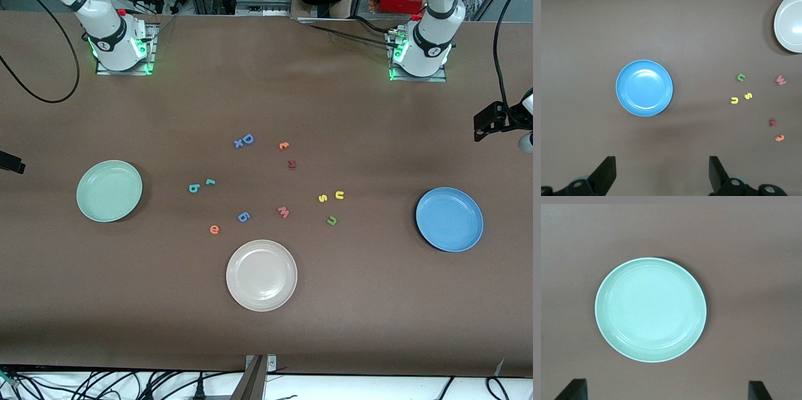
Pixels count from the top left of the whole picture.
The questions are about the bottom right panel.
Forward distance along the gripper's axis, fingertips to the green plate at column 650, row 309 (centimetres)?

34.6 centimetres

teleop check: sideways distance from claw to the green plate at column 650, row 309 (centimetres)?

left 5.7 centimetres

